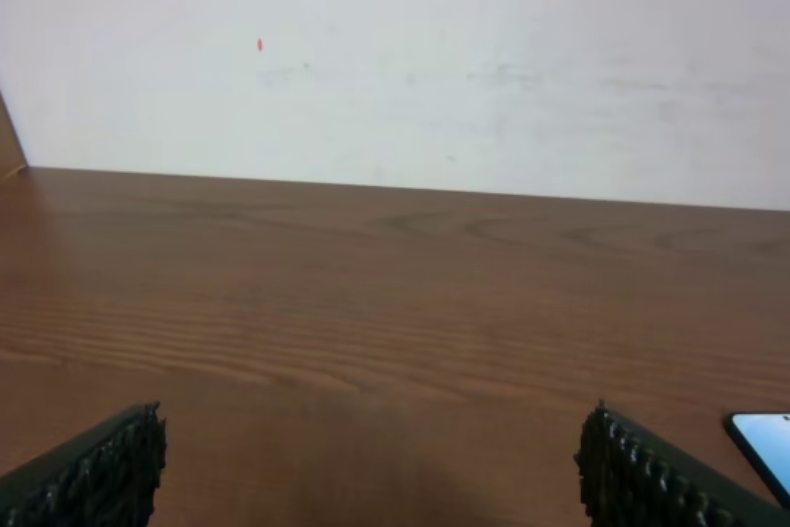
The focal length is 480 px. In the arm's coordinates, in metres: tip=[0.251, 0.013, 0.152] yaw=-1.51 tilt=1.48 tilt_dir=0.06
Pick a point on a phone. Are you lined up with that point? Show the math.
Phone: at (787, 441)
Going straight down, the gripper lands: below the image
Gap right in the image ~ 0.254 m
Gap up in the image ~ 0.123 m
Image right, in the arm's axes = (cos(yaw), sin(yaw)) = (cos(-1.51), sin(-1.51)) = (0.061, -0.998)
Image up, in the arm's axes = (-sin(yaw), cos(yaw)) = (0.998, 0.061)
Move = gap right * image right + gap up * image up = 0.254 * (0.061, -0.998) + 0.123 * (0.998, 0.061) = (0.138, -0.246) m
New position = tip + move = (0.251, 0.013) + (0.138, -0.246) = (0.389, -0.233) m
Distance to move = sqrt(0.138**2 + (-0.246)**2) = 0.282 m
Lined up (within 0.02 m)? 0.282 >= 0.02, so no
